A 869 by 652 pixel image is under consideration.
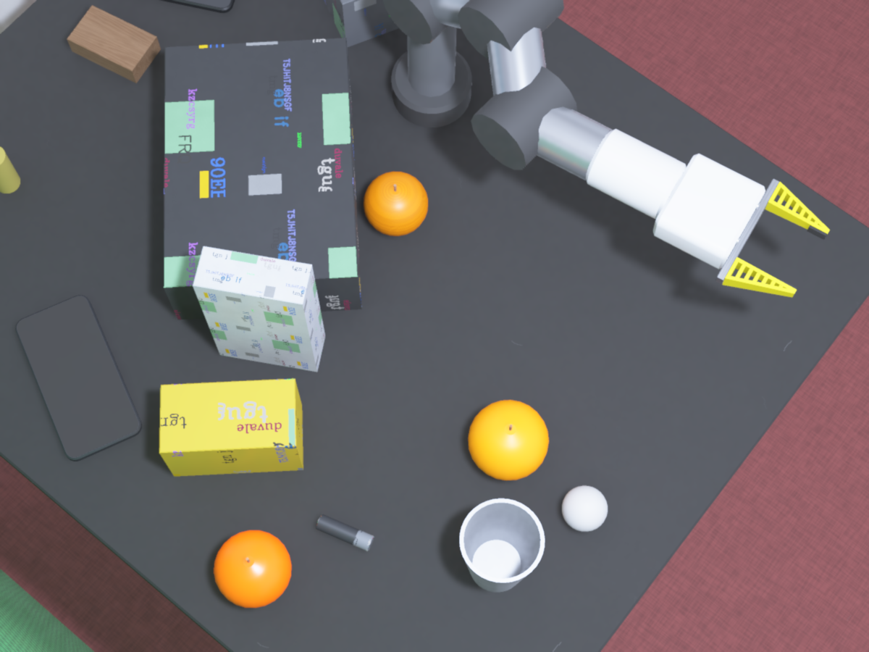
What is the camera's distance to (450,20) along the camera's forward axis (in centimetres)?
120.7

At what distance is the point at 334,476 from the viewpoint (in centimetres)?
126.7

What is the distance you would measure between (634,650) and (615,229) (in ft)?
2.804

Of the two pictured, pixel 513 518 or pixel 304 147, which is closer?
pixel 513 518

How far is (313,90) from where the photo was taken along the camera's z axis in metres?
1.319

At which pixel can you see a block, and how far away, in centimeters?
(114, 43), 140.0 centimeters

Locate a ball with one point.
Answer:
(584, 508)

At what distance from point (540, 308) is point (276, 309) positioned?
0.278 metres

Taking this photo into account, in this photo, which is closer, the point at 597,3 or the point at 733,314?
the point at 733,314

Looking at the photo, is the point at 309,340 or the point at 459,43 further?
the point at 459,43

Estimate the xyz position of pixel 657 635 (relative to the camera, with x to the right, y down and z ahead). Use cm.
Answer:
(31.6, 44.0, 200.8)

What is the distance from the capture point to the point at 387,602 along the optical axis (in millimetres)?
1227

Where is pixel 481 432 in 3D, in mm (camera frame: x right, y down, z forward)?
(41, 92, 1223)

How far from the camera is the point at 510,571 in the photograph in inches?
48.54

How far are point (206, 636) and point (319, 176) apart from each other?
945 millimetres

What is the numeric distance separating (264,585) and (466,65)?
0.542 metres

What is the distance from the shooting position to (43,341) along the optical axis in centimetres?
130.3

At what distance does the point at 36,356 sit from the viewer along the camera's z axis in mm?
1298

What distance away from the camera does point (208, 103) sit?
4.310 ft
